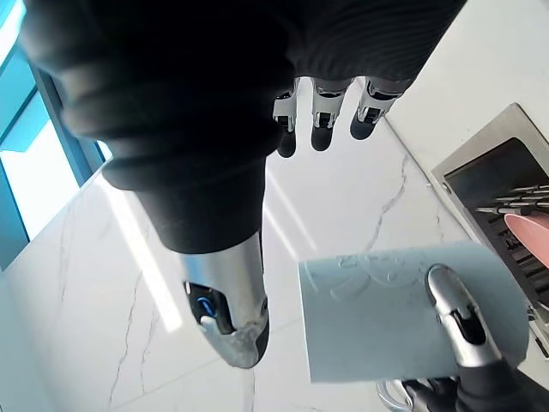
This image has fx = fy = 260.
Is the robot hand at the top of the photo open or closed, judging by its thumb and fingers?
Open
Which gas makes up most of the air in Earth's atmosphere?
Nitrogen makes up most of Earth's atmosphere.
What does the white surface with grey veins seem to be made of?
Marble or marble-look stone
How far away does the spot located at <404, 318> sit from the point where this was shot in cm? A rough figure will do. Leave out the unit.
11
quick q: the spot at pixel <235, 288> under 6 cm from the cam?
No
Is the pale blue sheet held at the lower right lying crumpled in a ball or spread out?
It is spread out.
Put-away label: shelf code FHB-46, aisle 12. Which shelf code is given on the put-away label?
The shelf code is FHB-46.
